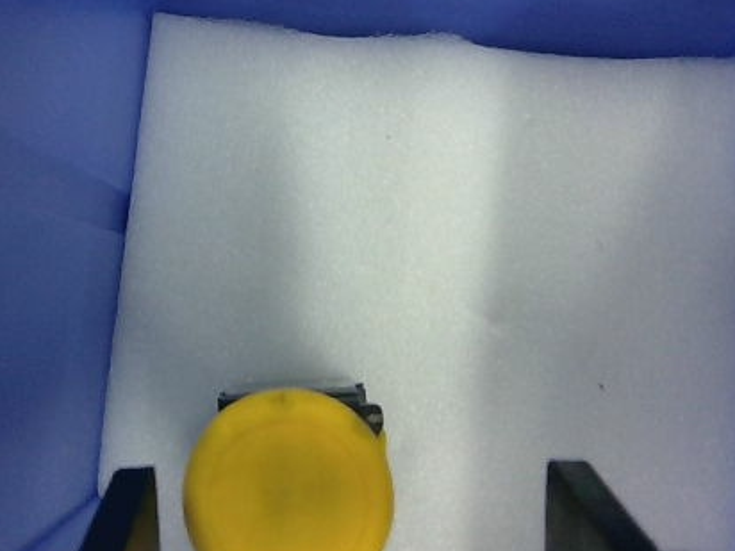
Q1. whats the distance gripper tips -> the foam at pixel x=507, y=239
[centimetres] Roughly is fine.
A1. 9 cm

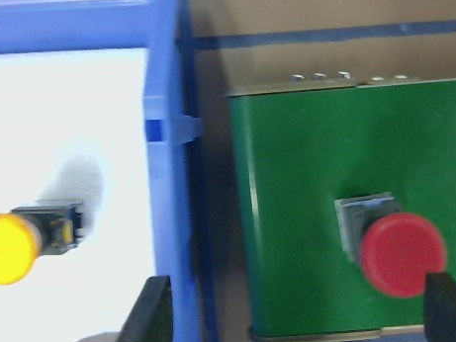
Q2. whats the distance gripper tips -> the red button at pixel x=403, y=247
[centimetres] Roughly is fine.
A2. 9 cm

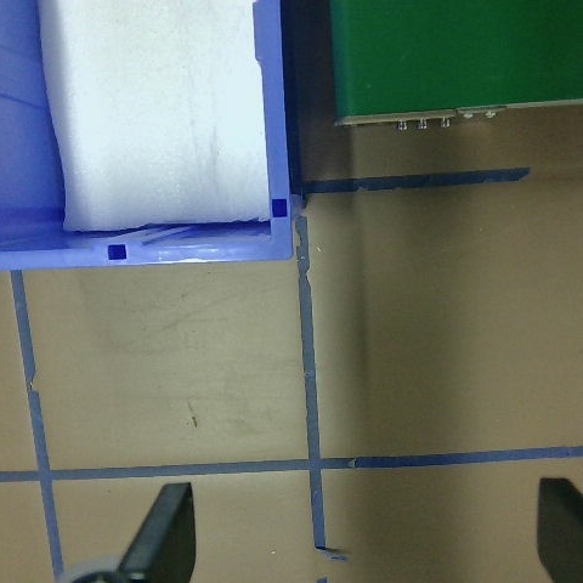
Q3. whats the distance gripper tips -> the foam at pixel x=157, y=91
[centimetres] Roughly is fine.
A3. 35 cm

